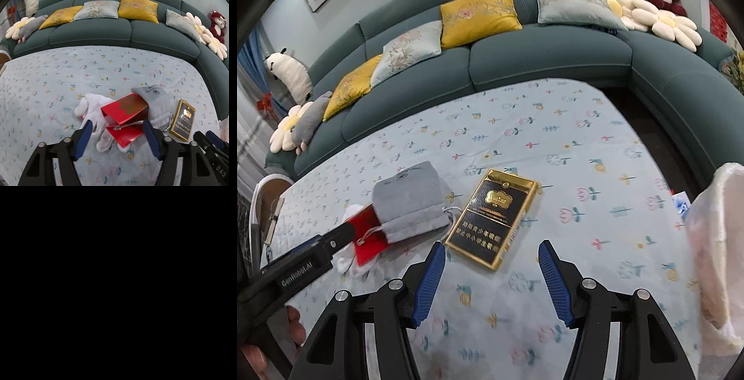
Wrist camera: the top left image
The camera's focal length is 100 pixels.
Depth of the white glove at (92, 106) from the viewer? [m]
Maybe 0.167 metres.
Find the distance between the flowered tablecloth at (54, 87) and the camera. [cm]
About 21.1 centimetres from the camera.
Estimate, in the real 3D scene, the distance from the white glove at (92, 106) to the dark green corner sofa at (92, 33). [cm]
Best guess: 63.6 centimetres.
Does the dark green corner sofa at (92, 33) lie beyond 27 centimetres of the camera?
Yes.
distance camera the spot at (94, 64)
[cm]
Approximately 26.0 centimetres.
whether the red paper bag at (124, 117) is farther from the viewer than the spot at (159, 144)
Yes.
